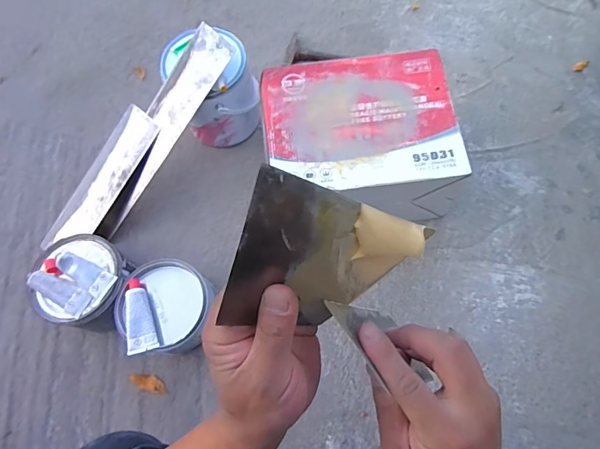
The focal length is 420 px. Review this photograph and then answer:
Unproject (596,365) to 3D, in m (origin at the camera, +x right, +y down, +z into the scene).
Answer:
(0.508, 0.242, 0.688)

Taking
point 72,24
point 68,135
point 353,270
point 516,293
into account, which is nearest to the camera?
point 353,270

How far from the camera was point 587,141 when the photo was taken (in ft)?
2.797

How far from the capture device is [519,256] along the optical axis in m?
0.775

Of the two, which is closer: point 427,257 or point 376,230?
point 376,230

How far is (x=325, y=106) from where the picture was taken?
710 millimetres

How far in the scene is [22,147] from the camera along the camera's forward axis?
0.941m

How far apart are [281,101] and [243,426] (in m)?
0.561

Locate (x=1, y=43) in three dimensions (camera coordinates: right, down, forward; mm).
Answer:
(-703, -428, 1039)

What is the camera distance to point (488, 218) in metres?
0.802

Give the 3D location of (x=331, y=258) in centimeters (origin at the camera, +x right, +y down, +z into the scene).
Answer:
(2.0, 2.1, 26.0)

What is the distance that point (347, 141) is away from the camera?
68.5 cm

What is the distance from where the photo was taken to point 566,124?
34.28 inches

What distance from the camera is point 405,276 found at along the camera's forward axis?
2.503 ft

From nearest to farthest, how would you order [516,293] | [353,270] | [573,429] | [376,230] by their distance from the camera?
[376,230] < [353,270] < [573,429] < [516,293]

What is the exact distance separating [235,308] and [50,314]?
0.595 meters

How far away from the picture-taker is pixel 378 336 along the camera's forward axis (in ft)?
0.926

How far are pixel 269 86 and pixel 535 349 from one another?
0.649m

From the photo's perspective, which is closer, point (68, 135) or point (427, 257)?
point (427, 257)

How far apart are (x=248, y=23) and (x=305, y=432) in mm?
908

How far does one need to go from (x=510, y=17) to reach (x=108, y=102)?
0.954m

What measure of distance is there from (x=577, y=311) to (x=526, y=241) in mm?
152
